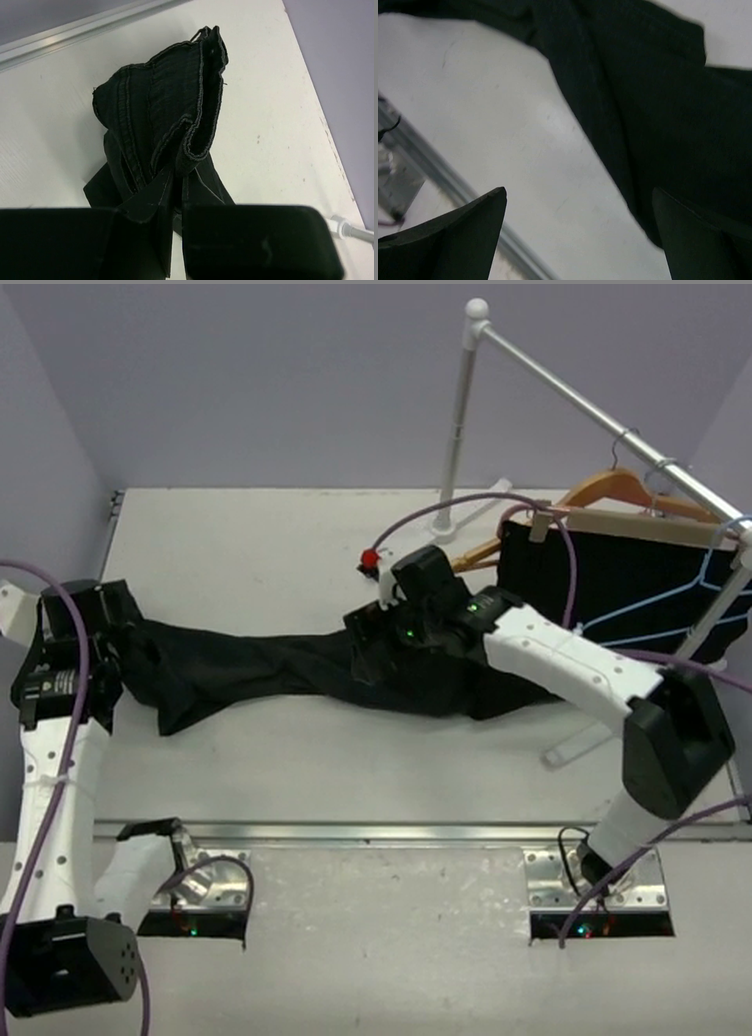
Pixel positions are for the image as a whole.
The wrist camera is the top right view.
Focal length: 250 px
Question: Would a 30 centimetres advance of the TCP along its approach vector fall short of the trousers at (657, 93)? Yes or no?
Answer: no

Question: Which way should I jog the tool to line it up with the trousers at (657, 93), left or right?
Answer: right

